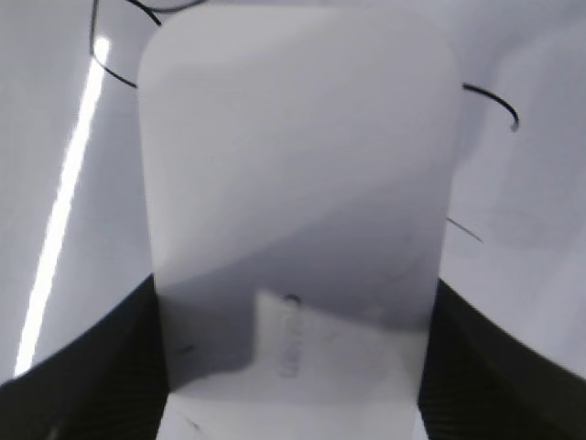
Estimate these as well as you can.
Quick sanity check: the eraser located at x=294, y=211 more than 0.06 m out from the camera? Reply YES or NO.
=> YES.
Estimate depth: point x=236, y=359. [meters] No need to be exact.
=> 0.11 m.
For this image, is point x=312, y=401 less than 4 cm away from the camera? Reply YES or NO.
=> NO.
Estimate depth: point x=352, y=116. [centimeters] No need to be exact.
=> 9 cm.
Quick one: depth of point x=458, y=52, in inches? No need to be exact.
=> 8 in.
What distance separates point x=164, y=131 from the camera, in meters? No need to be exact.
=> 0.09 m.
